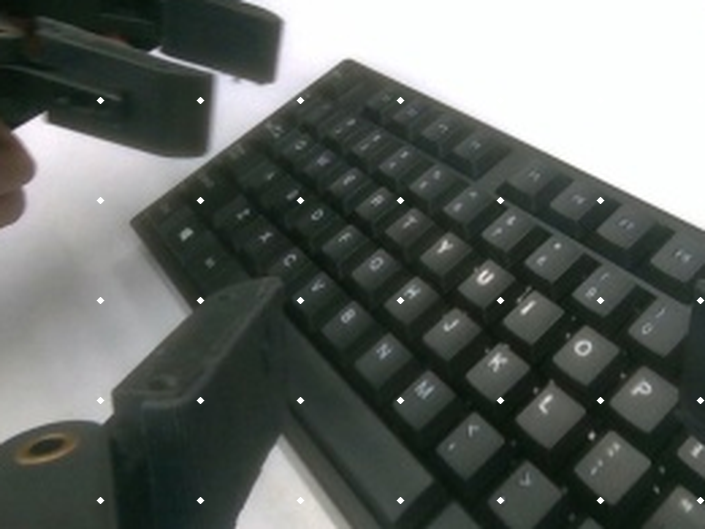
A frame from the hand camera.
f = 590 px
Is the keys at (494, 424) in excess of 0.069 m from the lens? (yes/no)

yes

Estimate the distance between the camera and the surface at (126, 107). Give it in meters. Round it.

0.15 m

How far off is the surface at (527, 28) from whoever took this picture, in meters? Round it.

0.29 m

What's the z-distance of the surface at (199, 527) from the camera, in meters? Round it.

0.07 m

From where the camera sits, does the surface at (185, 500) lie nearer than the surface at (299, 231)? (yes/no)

yes

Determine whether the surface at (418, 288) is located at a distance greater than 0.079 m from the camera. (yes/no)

yes

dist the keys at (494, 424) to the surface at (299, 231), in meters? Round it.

0.10 m

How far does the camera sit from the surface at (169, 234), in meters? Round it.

0.25 m

